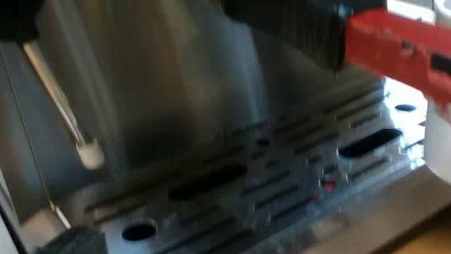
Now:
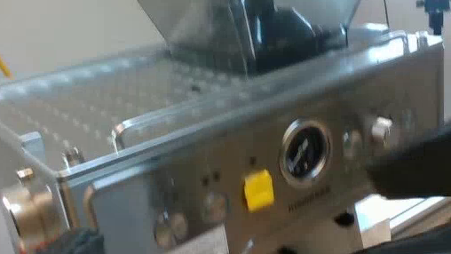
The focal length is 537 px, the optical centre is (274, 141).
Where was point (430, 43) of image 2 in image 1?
out of view
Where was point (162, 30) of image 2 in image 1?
out of view
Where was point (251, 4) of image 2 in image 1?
out of view
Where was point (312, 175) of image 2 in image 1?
out of view
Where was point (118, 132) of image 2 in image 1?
out of view
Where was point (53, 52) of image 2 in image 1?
out of view
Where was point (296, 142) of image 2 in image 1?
out of view
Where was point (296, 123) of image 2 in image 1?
out of view
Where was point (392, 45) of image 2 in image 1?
out of view
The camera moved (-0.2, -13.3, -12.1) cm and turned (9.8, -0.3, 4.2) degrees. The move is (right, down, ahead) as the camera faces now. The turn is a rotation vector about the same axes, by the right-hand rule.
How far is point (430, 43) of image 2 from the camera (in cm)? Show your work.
Match in image 1: out of view, so can't triangulate
Depth: about 41.2 cm
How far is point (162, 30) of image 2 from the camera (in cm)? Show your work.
Match in image 1: out of view, so can't triangulate
Depth: about 46.9 cm
